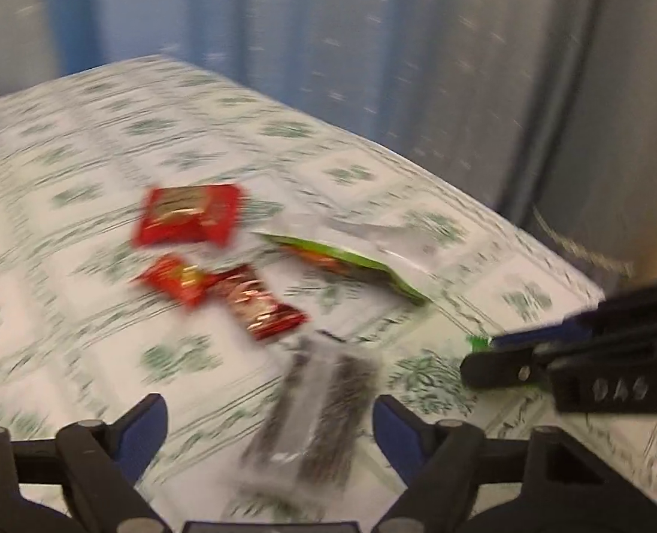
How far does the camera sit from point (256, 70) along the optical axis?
782mm

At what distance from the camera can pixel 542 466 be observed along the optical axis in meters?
0.074

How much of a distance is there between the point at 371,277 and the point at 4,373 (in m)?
0.221

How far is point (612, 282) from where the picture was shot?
3.442 feet

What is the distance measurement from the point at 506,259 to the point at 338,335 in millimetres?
149

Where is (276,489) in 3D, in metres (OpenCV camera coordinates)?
(-0.018, 0.087, 0.159)

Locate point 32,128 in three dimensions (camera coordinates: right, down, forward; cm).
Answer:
(-31.6, -15.8, 39.3)

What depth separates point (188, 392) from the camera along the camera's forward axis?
0.199 metres

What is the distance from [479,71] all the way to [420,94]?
17.0 centimetres

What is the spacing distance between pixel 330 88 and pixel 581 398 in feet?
2.679

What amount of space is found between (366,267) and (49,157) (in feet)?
1.001

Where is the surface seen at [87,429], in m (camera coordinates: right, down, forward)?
(-0.055, 0.038, 0.088)

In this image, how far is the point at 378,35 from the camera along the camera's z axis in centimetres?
76.8

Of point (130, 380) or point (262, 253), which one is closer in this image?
point (130, 380)

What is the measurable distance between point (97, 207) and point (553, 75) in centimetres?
112.9

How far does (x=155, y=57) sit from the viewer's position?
60.1 centimetres

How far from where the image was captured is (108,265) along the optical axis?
0.254m

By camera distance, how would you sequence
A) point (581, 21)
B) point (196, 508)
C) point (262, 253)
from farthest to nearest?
point (581, 21)
point (262, 253)
point (196, 508)

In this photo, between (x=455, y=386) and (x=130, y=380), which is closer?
(x=130, y=380)

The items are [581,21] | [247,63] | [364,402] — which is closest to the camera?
[364,402]

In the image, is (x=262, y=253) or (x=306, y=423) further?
(x=262, y=253)

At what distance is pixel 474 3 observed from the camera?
2.959ft

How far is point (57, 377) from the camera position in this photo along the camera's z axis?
0.624ft
